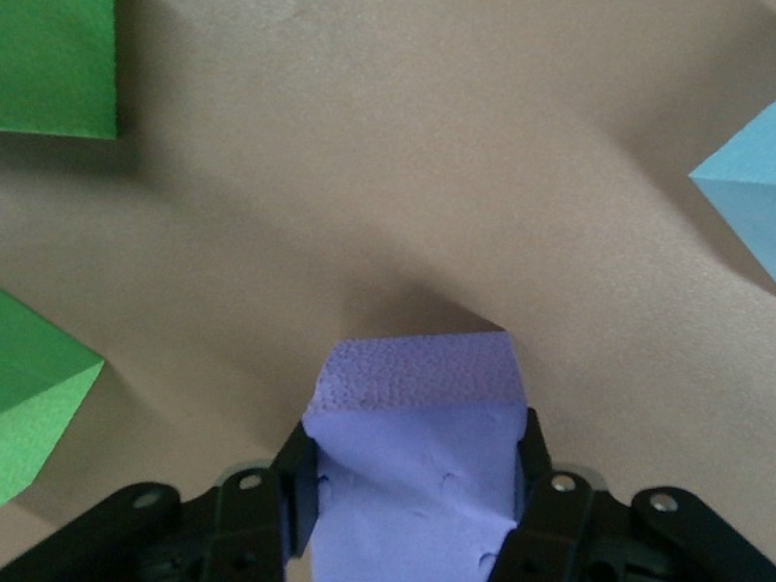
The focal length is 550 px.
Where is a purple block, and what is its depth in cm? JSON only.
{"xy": [414, 419], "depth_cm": 13.4}
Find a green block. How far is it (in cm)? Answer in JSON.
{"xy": [58, 20], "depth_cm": 15.3}
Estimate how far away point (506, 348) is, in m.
0.16
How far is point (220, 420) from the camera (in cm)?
19.8
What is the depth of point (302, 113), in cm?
18.0
